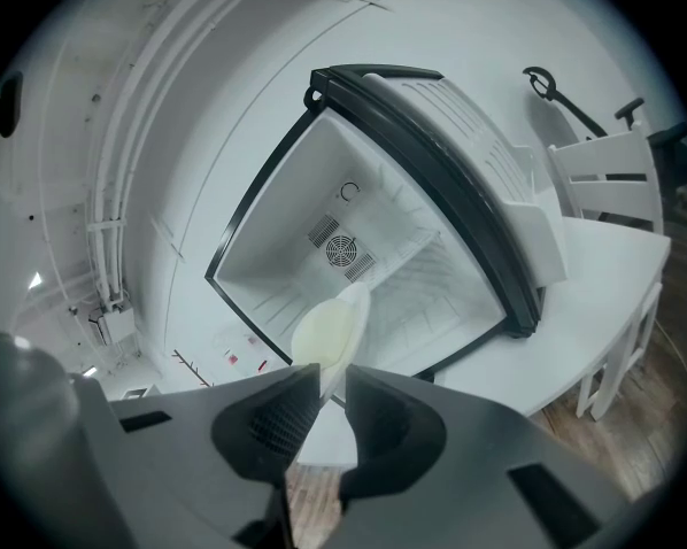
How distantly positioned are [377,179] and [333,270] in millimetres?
258

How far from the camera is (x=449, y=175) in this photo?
15.5 cm

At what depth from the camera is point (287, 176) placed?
0.818 ft

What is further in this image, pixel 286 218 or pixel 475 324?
pixel 286 218

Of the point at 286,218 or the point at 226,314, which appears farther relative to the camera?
the point at 226,314

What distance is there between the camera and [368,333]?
1.662ft

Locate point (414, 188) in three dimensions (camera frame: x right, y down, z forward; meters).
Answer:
(0.090, -0.109, 0.201)

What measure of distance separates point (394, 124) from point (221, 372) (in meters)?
2.382

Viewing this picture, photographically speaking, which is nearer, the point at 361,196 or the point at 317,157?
the point at 317,157

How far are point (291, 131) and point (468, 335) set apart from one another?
42.5 cm

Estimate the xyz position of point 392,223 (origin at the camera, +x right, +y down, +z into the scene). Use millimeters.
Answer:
(119, -125, 410)

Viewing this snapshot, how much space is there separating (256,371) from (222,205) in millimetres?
1217

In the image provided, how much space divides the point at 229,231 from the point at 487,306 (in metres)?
0.459

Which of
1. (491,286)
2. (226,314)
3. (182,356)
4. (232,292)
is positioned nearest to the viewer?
(491,286)

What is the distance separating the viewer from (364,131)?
186mm

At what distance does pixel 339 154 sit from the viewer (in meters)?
0.291

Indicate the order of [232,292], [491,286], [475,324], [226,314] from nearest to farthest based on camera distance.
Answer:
[491,286]
[475,324]
[232,292]
[226,314]

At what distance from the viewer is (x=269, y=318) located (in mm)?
356

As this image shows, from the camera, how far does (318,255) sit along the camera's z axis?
0.474m

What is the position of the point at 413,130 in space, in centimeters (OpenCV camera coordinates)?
(7.4, -15.1, 14.7)

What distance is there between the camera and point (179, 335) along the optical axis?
1.608 meters

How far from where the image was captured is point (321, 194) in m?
0.401

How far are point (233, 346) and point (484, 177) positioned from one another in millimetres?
1510
